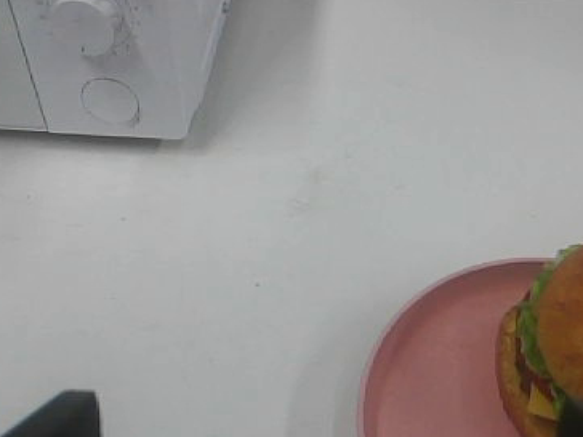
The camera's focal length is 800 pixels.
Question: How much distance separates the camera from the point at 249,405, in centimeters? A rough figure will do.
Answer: 41 cm

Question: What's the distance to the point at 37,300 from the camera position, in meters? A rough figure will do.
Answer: 0.46 m

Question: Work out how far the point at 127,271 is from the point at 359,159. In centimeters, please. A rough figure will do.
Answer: 17 cm

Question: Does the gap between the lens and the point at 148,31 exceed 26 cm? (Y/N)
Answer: Y

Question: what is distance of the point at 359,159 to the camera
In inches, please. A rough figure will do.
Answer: 21 in

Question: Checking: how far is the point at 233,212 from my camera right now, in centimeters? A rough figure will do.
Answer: 50 cm

